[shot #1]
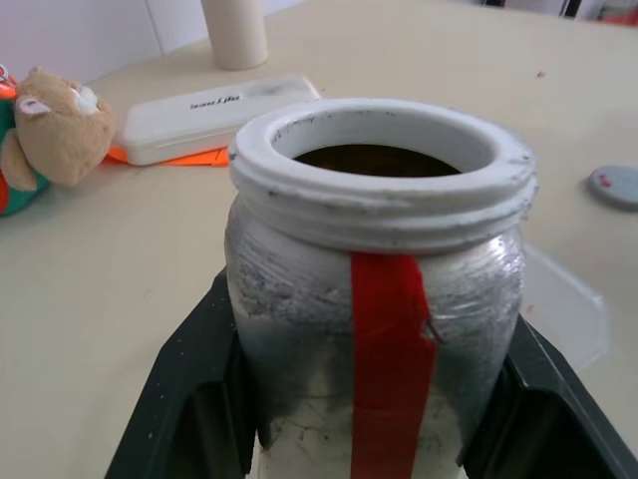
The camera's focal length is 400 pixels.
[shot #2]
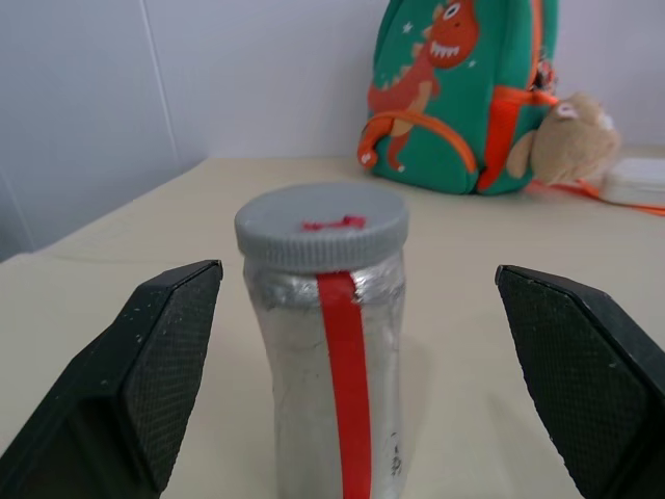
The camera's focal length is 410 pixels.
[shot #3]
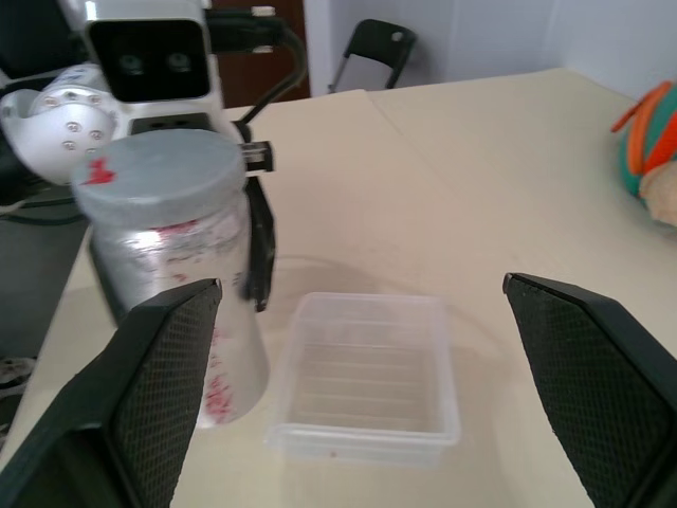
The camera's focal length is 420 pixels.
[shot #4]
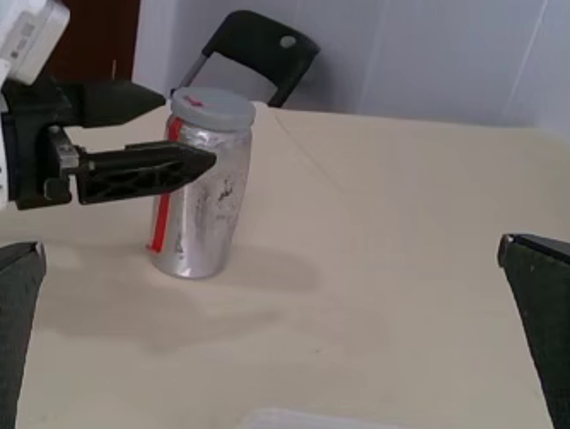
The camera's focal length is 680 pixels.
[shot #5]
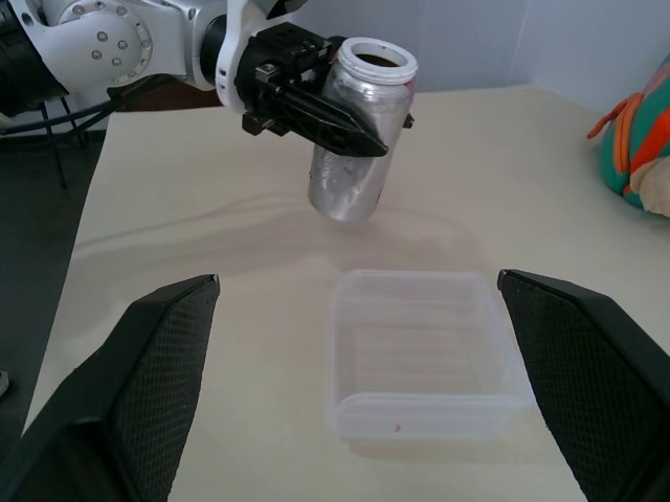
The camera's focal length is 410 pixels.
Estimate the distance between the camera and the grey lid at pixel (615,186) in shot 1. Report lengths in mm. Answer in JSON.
{"result_mm": 284}
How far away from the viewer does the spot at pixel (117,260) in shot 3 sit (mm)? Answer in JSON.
{"result_mm": 128}
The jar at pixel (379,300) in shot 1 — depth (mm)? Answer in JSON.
{"result_mm": 53}
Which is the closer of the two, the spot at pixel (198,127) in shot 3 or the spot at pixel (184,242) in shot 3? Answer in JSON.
{"result": "spot at pixel (184,242) in shot 3"}
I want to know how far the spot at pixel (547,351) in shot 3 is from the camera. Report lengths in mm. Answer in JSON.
{"result_mm": 84}
